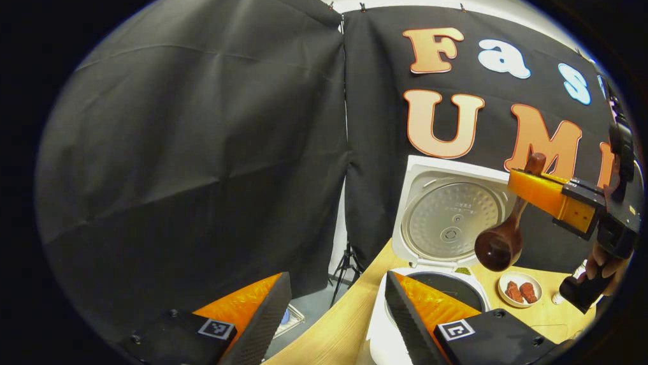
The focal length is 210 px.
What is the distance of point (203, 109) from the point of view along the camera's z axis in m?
0.396

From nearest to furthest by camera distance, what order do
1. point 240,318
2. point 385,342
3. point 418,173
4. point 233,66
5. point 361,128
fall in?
point 240,318, point 385,342, point 418,173, point 233,66, point 361,128

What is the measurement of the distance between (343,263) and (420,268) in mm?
983

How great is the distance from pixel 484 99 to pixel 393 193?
0.673m

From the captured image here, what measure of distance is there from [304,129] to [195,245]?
1.916 feet

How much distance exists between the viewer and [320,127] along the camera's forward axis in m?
0.850

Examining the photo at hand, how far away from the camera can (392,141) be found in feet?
3.021

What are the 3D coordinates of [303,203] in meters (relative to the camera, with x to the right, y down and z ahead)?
(-0.087, 0.102, 0.851)

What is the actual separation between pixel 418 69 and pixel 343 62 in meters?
0.400

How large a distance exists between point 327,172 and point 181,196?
659 millimetres

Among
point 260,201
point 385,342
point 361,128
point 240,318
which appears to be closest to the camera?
point 240,318

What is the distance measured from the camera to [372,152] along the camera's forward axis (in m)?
0.990

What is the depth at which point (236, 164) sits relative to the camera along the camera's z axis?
52.0cm

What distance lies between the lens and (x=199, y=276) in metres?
0.456

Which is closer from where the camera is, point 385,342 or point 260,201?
point 385,342

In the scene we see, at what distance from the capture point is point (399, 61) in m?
0.761

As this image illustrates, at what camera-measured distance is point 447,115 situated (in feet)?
2.224

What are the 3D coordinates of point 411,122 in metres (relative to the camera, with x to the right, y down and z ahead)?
(0.381, -0.309, 0.811)

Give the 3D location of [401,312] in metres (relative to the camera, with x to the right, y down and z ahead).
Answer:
(0.046, 0.089, 0.093)

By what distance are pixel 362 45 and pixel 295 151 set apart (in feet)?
2.532

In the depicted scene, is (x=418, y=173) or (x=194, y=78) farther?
(x=194, y=78)

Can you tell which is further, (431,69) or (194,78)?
(431,69)

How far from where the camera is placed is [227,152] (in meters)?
0.484
